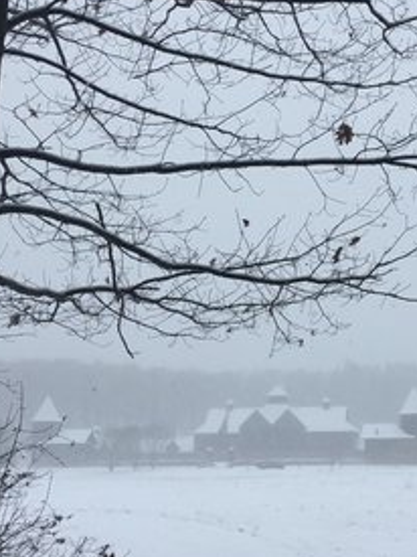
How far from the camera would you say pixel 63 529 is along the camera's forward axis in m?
25.9

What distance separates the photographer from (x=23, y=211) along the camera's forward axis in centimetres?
472

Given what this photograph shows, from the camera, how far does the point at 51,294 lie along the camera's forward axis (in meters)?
4.99

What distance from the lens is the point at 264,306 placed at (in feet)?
16.1

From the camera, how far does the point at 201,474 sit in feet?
229

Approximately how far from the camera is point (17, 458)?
23.1 feet

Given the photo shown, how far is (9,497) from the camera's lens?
592 centimetres
